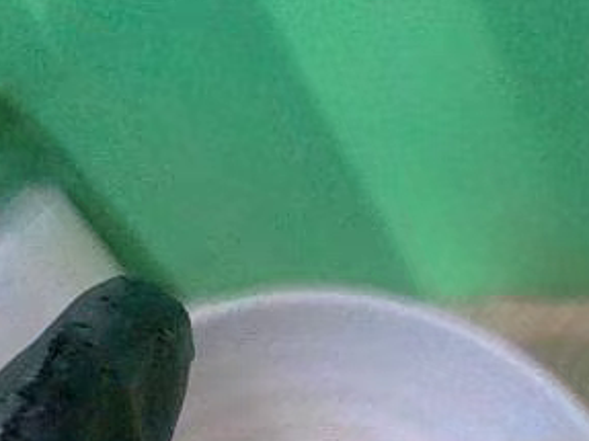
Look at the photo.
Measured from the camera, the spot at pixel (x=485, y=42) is 0.251 m away.
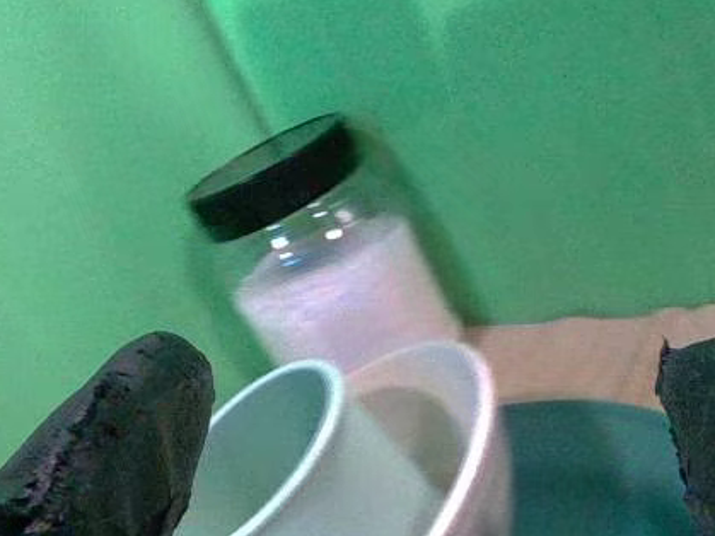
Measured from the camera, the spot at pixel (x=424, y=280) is 0.380 m away.
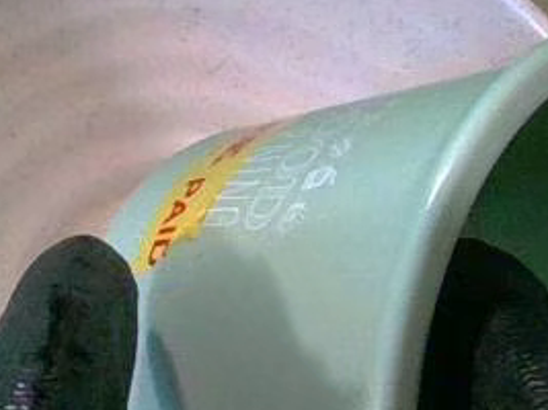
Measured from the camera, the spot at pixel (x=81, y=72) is 0.186 m away.
